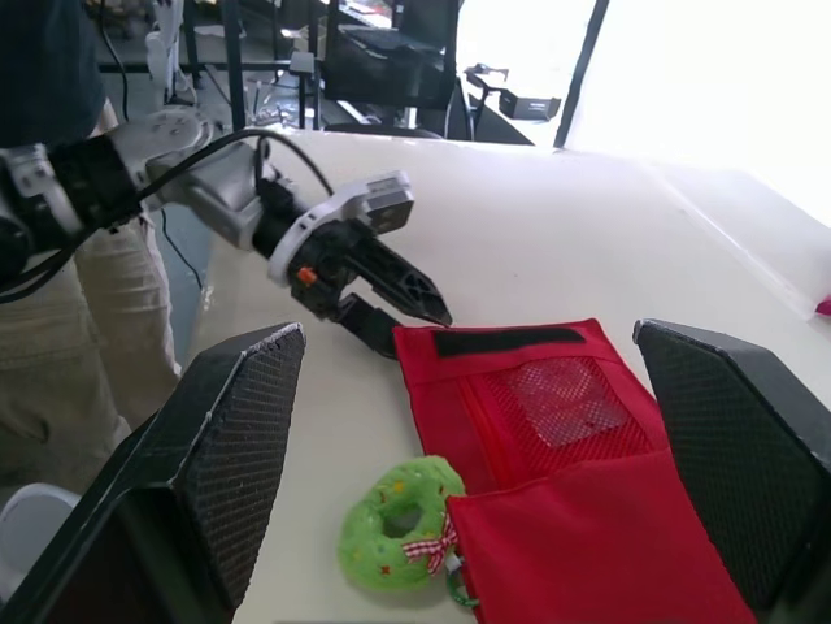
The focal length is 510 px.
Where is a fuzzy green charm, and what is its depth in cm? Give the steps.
Location: (403, 512)
Opposite edges: (371, 588), (423, 458)
Size in pixels = sqrt((423 - 371)**2 + (588 - 458)**2) = 140 px
Physical size ~ 7.3 cm
Depth = focal length * physical size / size in pixels = 510 * 7.3 / 140 = 26.6 cm
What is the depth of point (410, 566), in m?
0.252
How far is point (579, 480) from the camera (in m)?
0.263
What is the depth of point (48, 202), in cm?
30.1
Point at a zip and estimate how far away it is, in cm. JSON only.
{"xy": [488, 436], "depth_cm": 32.9}
